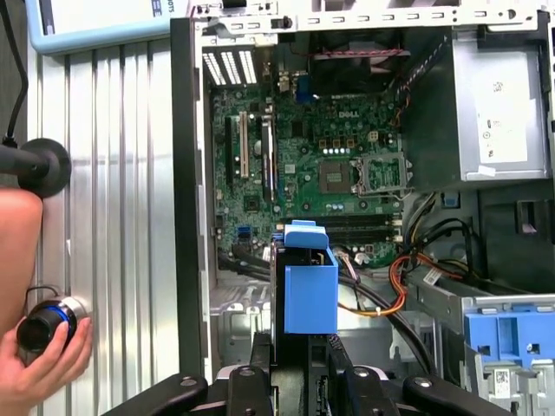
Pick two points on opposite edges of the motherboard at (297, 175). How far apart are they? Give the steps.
Physical size ~ 24.7 cm
Opposite edges: (215, 169), (406, 184)
Size in pixels = sqrt((406 - 215)**2 + (184 - 169)**2) = 192 px
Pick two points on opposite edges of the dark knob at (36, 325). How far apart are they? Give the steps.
Physical size ~ 3.9 cm
Opposite edges: (27, 319), (52, 337)
Size in pixels = sqrt((52 - 27)**2 + (337 - 319)**2) = 31 px
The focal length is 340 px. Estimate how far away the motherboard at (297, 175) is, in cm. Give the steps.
Depth = focal length * physical size / size in pixels = 340 * 24.7 / 192 = 43.7 cm
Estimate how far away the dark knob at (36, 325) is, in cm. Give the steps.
Depth = focal length * physical size / size in pixels = 340 * 3.9 / 31 = 42.8 cm
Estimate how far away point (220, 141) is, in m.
0.45
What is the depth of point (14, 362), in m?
0.42
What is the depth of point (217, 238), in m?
0.45
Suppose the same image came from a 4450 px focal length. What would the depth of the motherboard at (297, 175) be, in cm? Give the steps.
Depth = focal length * physical size / size in pixels = 4450 * 24.7 / 192 = 572.5 cm
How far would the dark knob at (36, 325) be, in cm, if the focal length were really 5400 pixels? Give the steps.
Depth = focal length * physical size / size in pixels = 5400 * 3.9 / 31 = 679.4 cm
